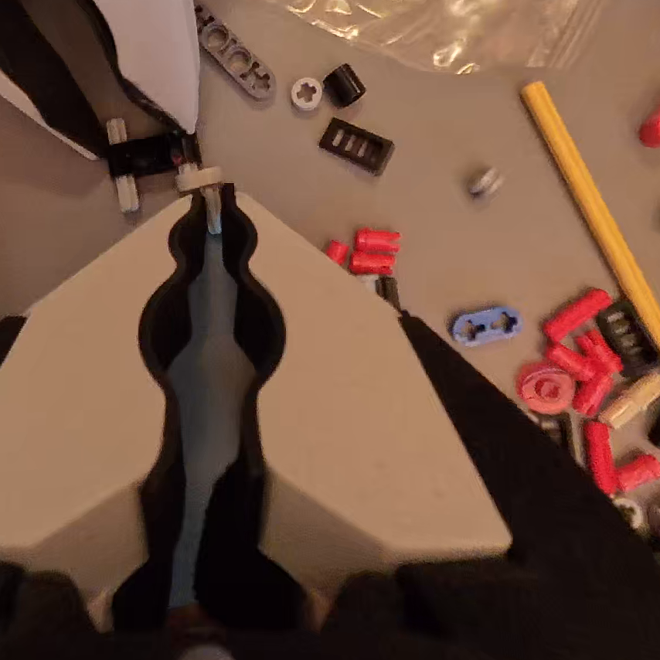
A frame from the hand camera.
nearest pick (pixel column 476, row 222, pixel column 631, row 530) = pixel column 631, row 530
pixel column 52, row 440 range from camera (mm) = 71
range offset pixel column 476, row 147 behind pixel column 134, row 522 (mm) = 83
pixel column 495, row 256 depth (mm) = 157
